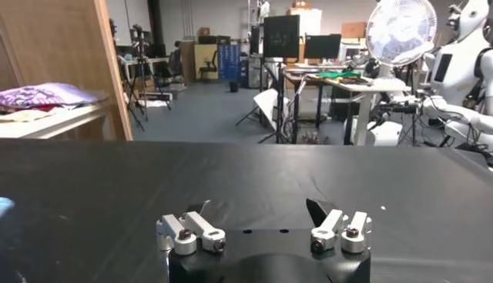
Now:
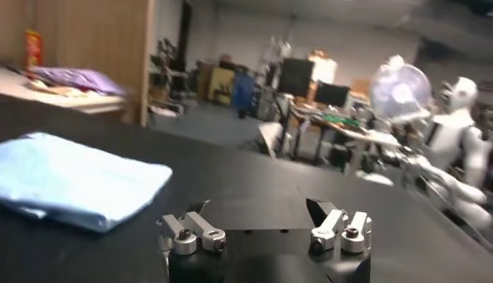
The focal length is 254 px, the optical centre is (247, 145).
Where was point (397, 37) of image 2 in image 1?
out of view
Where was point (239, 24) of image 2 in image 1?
out of view
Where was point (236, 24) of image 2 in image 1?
out of view
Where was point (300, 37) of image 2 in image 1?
out of view
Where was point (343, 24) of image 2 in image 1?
out of view
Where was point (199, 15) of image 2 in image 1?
out of view
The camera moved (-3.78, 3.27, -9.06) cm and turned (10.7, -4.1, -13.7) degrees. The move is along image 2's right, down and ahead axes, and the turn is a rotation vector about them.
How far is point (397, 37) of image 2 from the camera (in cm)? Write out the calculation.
In image 1: out of view, so can't triangulate
Estimated depth ≈ 554.0 cm
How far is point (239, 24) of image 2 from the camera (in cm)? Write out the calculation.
In image 1: out of view, so can't triangulate
Estimated depth ≈ 594.8 cm
